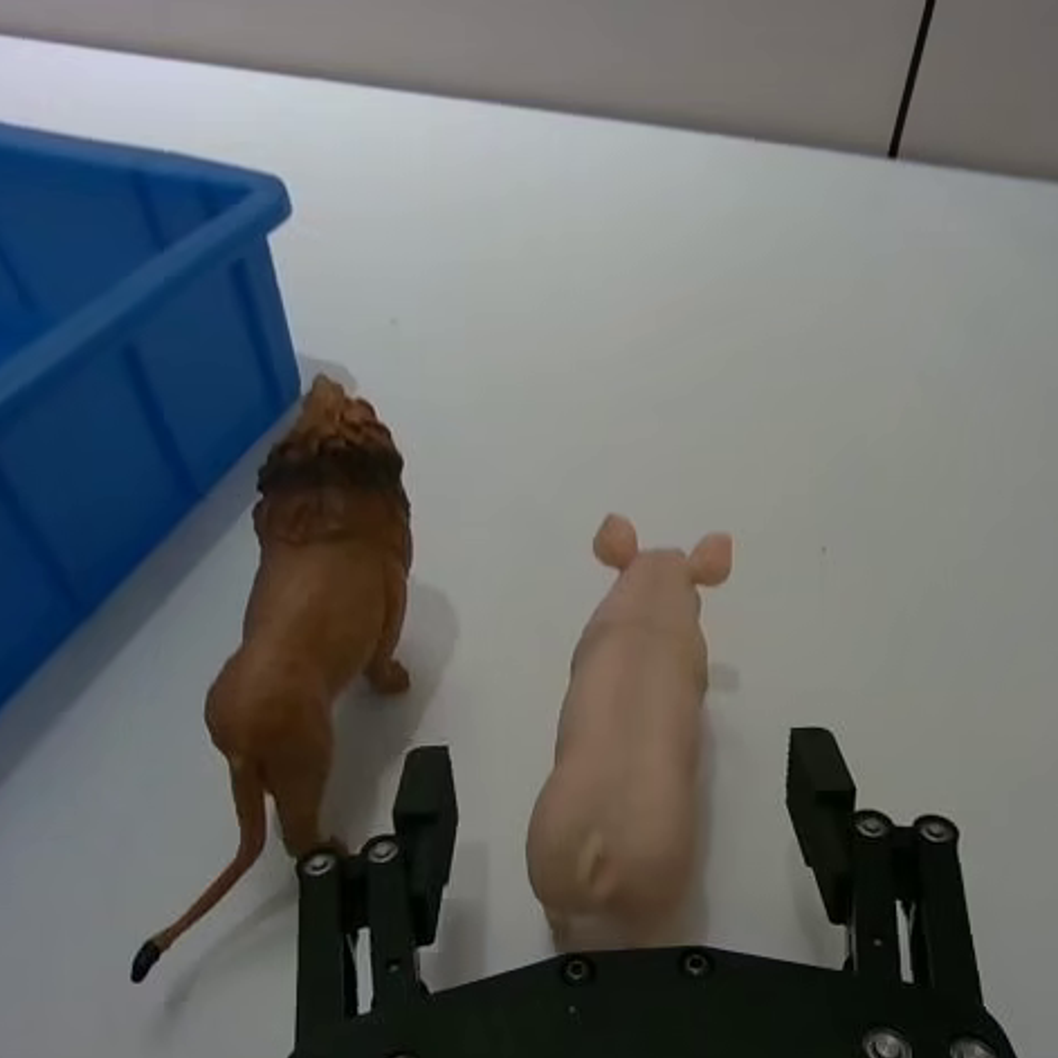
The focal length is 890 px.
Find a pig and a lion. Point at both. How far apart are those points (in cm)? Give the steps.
Pig: pixel (612, 843), depth ≈ 15.1 cm
Lion: pixel (333, 511), depth ≈ 18.7 cm
Gap across the image ≈ 8.2 cm
Depth gap = 18.7 - 15.1 = 3.6 cm
Straight-line distance = sqrt(gap across the image^2 + depth gap^2) = sqrt(8.2^2 + 3.6^2) = 9.0 cm
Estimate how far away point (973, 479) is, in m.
0.282
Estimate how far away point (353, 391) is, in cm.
31.1
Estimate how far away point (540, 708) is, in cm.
22.1
